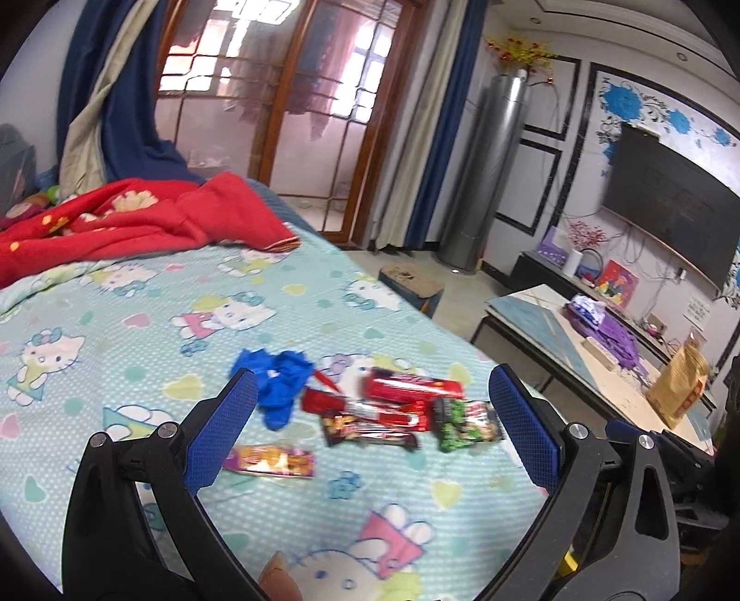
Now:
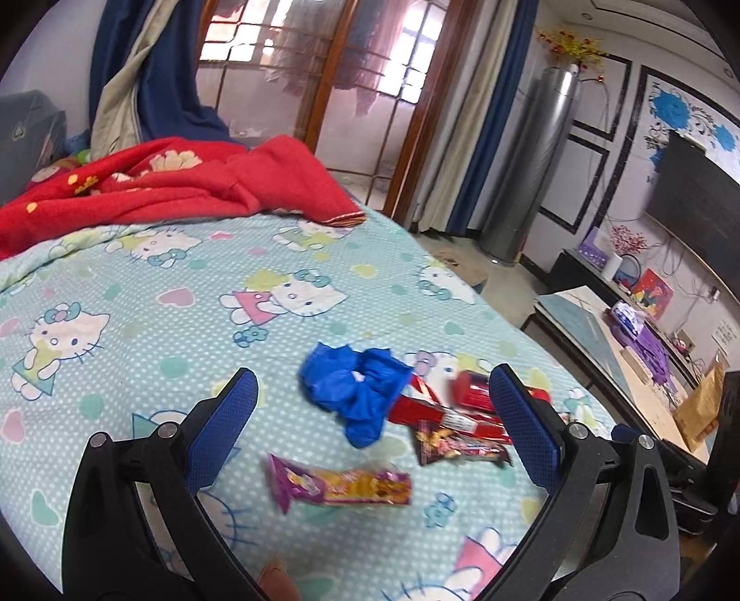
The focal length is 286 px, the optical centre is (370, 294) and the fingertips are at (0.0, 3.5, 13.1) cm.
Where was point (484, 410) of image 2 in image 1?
[393, 401]
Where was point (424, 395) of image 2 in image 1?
[329, 388]
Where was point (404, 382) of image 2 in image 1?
[305, 375]
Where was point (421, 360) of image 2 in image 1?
[337, 362]
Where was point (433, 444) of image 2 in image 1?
[336, 428]
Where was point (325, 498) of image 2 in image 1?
[241, 467]
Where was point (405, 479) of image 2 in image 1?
[309, 454]
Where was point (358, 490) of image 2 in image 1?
[269, 462]
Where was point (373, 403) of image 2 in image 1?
[282, 393]
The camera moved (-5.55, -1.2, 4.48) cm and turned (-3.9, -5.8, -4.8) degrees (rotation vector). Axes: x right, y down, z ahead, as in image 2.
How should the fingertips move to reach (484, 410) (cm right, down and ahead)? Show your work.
Same point in image 1: (393, 401)
Lens distortion: too large to triangulate
Depth ≈ 20.4 cm
Right of the camera ≈ 9.2 cm
Down from the camera ≈ 9.3 cm
From the fingertips = (right, down, depth) - fingertips = (9.2, 9.3, 20.4) - (0.0, 3.5, 13.1) = (9.2, 5.8, 7.3) cm
Between the fingers? no
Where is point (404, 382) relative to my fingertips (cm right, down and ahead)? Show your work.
Same point in image 1: (305, 375)
Lens distortion: small
With the camera's turn undone = (305, 375) rotated by (3.9, 5.8, 4.8) degrees = (330, 349)
Shift in x = 330 - 404 = -74 px
Pixels from centre = 330 - 370 = -40 px
Depth = (focal length × move right - pixels from centre × move ahead) / shift = (286 × (-5.55) - (-40) × 4.48) / (-74) = (-1587.3 - (-179.2)) / (-74) = -1408.1 / (-74) = 19.0 cm
Right of the camera ≈ 2.4 cm
Down from the camera ≈ 6.1 cm
From the fingertips = (right, down, depth) - fingertips = (2.4, 6.1, 19.0) - (0.0, 3.5, 13.1) = (2.4, 2.6, 5.9) cm
Between the fingers? no
